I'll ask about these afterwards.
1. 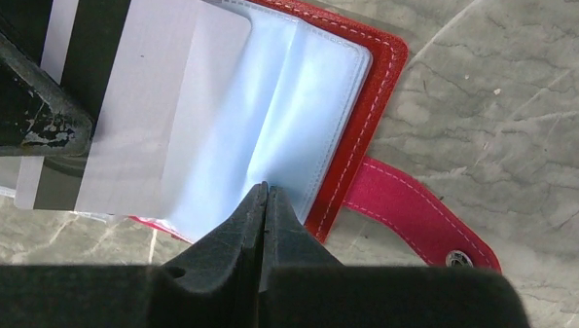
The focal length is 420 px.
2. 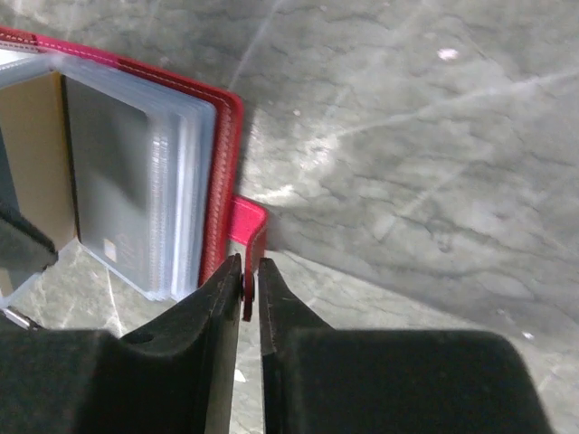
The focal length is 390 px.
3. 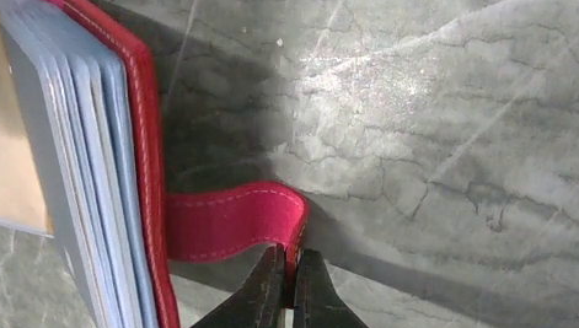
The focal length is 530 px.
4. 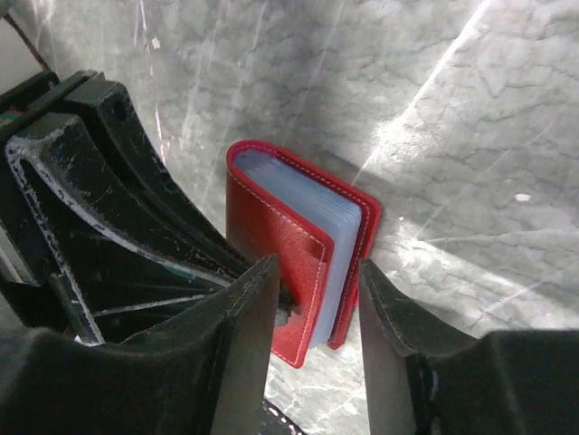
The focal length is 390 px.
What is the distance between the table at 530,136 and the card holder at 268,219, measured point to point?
10.7 cm

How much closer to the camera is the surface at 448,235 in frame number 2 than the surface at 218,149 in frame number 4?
9.4 cm

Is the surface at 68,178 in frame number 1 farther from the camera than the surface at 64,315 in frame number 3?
No

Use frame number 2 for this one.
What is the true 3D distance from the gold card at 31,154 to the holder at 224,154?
8.0 cm

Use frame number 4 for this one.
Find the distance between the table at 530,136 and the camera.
11.2 cm

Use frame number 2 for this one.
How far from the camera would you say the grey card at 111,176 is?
15.9 cm

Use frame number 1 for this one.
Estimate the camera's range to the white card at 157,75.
13.1 cm

